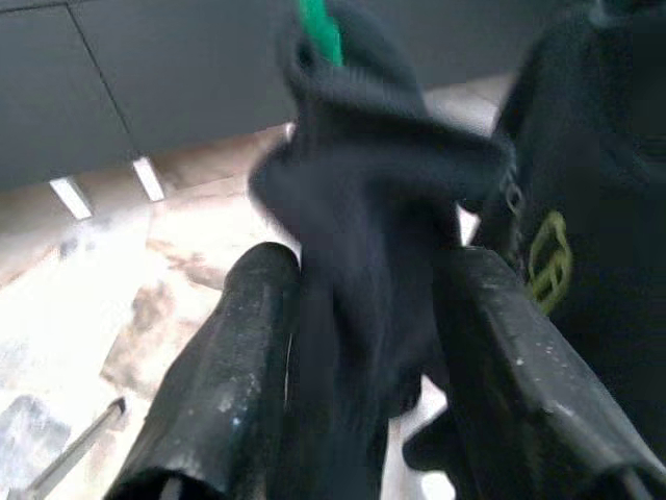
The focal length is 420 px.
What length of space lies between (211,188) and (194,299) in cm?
32.8

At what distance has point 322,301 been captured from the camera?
90mm

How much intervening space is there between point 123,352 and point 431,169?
0.877 meters

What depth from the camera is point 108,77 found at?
719 mm

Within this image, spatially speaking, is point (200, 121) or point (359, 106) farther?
point (200, 121)

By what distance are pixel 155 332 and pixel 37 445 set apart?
257mm

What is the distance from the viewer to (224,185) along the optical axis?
3.540 ft

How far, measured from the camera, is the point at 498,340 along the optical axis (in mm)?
64

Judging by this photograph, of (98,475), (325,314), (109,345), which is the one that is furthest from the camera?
(109,345)

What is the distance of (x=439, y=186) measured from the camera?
0.293ft

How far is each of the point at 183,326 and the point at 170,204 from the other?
13.78 inches

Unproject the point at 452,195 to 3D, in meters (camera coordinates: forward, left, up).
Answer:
(0.092, -0.026, 0.013)

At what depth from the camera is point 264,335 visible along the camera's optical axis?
0.062 m

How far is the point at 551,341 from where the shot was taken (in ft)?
0.205

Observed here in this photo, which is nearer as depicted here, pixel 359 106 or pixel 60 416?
pixel 359 106

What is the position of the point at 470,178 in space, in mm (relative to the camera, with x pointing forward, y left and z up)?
(89, -29, 16)

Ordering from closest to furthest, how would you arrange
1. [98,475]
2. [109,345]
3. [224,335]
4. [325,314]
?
[224,335]
[325,314]
[98,475]
[109,345]

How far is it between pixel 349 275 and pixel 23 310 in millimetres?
1029

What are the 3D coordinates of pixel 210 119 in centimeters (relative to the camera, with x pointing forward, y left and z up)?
(85.3, 25.2, 27.4)

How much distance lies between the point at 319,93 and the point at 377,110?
1.1 centimetres

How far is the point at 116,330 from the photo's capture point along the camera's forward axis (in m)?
0.847

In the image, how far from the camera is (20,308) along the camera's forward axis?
877 millimetres

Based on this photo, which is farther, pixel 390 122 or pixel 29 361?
pixel 29 361
